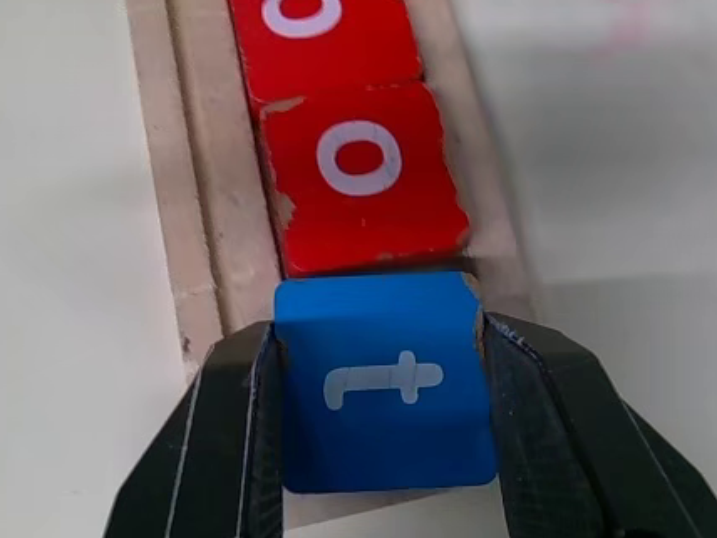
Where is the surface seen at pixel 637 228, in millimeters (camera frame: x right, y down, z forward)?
(54, -8, 132)

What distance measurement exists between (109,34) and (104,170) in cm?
2.9

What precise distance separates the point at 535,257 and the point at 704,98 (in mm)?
53

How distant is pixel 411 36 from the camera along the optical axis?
12.7 centimetres

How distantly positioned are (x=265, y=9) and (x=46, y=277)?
6.5 centimetres

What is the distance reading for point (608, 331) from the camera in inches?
4.93

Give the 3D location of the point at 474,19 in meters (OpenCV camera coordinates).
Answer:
(0.024, -0.052, 0.140)

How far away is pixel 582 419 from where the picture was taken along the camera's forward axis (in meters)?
0.069

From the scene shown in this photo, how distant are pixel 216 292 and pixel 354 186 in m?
0.030

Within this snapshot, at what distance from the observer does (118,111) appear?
0.128 meters

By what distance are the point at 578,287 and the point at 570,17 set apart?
0.059 m

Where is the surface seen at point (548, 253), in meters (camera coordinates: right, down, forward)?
(0.036, -0.003, 0.128)

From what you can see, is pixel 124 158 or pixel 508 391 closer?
pixel 508 391

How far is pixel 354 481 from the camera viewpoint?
9.4 cm

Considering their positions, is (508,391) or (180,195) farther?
(180,195)

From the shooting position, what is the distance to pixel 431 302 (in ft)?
0.325

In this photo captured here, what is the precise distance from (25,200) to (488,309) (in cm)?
8.9

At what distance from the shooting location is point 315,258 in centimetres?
11.1

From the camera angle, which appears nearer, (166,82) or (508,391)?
(508,391)

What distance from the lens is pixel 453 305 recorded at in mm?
99

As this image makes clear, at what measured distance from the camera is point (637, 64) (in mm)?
143
